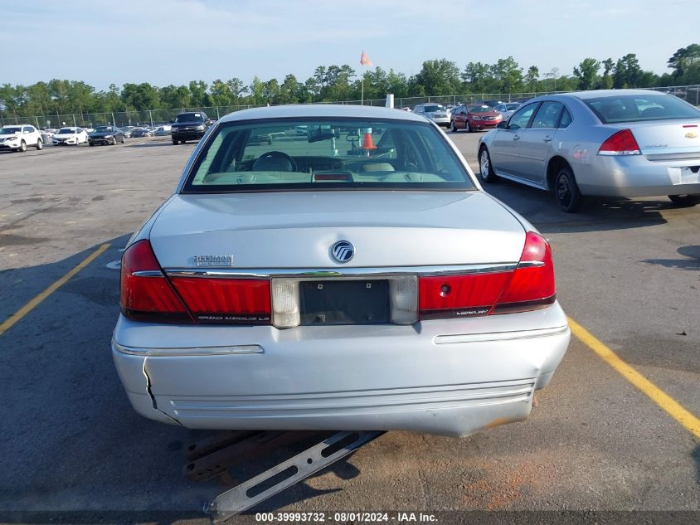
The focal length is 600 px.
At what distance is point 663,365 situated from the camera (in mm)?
3825

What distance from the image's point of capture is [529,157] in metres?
8.87

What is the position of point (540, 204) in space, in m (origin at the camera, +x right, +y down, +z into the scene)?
(2.83, -0.86, 8.92)

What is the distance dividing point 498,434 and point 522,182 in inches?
269

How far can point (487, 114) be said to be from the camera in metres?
29.2

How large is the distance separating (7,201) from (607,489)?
12556 millimetres

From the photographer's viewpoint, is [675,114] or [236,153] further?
[675,114]

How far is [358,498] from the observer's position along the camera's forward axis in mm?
2643

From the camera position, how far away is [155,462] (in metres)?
2.96

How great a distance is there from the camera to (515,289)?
2517 mm

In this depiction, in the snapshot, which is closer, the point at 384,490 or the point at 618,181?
the point at 384,490

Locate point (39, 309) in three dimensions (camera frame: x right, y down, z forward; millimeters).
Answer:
(-2698, 410, 5217)

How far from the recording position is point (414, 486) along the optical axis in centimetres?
272

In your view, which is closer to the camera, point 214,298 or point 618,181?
point 214,298

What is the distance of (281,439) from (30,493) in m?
1.16

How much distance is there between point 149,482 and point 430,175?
2.15 meters

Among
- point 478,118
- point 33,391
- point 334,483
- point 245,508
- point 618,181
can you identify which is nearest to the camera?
point 245,508

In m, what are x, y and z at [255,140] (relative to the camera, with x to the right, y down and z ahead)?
(-0.64, -0.83, 4.09)

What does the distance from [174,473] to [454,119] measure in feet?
98.8

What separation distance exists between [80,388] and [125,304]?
1.58 meters

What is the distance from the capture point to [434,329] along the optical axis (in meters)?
2.40

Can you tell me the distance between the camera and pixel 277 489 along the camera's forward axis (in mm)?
2377

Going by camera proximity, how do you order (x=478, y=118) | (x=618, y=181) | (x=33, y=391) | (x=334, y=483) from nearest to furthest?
1. (x=334, y=483)
2. (x=33, y=391)
3. (x=618, y=181)
4. (x=478, y=118)
